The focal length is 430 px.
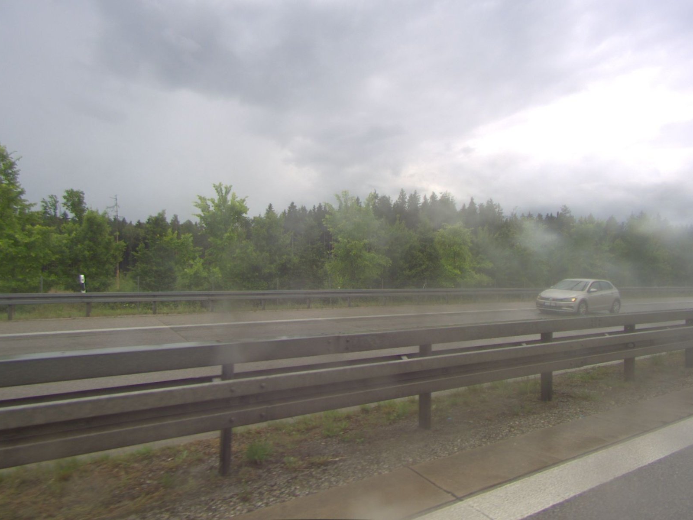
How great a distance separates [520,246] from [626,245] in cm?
1581

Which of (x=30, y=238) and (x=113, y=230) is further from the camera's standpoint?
(x=113, y=230)

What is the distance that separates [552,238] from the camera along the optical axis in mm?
32806

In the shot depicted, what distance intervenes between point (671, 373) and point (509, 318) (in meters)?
3.67

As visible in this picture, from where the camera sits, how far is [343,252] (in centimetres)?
2241

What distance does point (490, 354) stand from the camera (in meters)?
4.29

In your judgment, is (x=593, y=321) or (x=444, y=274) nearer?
(x=593, y=321)

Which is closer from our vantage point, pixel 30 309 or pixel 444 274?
pixel 30 309

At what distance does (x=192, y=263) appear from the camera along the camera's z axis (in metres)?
17.5

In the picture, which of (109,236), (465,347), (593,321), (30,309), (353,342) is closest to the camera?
(353,342)

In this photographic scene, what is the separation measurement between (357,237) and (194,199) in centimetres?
852

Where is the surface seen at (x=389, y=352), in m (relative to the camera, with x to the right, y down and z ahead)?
(0.43, 0.90, 4.35)

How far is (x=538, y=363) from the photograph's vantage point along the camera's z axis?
4714mm

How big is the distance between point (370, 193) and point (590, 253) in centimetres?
2217

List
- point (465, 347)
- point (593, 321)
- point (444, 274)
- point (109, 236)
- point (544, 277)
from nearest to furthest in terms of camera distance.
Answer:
point (465, 347), point (593, 321), point (109, 236), point (444, 274), point (544, 277)

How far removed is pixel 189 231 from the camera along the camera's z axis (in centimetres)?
1884

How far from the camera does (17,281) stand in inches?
561

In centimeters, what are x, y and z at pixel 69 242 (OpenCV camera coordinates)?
(-1063, -65, 1580)

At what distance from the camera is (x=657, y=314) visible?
6.77 m

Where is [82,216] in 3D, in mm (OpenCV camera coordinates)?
(-10325, -1647, 16129)

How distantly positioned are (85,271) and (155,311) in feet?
13.5

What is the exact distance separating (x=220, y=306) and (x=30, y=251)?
6.75 metres

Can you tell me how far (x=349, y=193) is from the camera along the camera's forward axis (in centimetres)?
2191
